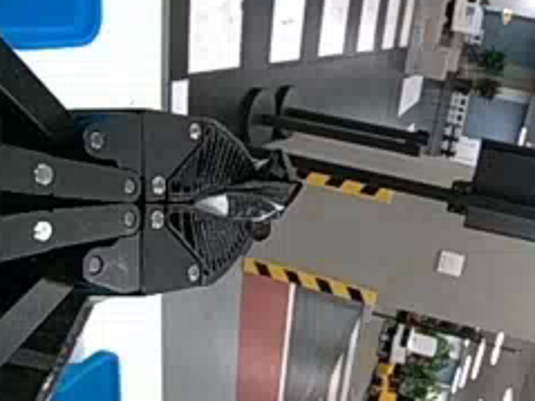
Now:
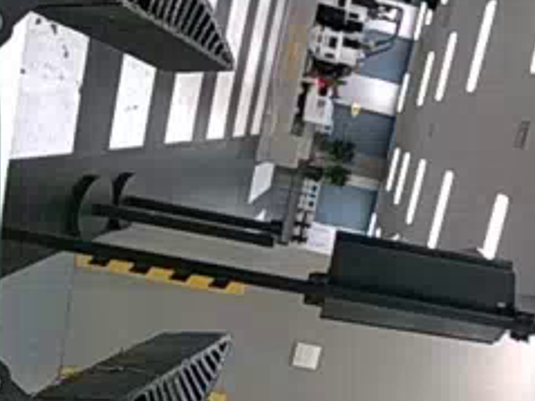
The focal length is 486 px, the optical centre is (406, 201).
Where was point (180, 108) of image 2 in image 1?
[331, 20]
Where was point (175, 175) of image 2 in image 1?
[330, 88]
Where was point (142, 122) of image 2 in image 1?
[297, 35]
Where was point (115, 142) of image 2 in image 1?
[275, 55]
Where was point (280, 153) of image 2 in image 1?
[429, 65]
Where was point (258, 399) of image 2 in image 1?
[409, 301]
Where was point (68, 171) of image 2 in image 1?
[237, 84]
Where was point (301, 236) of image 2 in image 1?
[449, 150]
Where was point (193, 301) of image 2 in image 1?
[346, 207]
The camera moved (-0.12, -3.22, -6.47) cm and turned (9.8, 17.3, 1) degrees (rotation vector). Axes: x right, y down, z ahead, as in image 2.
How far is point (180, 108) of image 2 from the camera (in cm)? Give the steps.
Same point in image 1: (331, 20)
Lens distortion: small
With the camera's turn undone = (331, 20) rotated by (-9.8, -17.3, -1) degrees = (173, 100)
Parallax in y = 100 - 108 = -8 px, too small to triangulate
Estimated depth ≈ 315.0 cm
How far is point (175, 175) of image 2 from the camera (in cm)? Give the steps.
Same point in image 1: (330, 88)
Lens distortion: small
With the camera's turn undone = (330, 88) rotated by (-9.8, -17.3, -1) degrees = (170, 170)
Parallax in x = 170 - 175 = -5 px, too small to triangulate
Estimated depth ≈ 332.6 cm
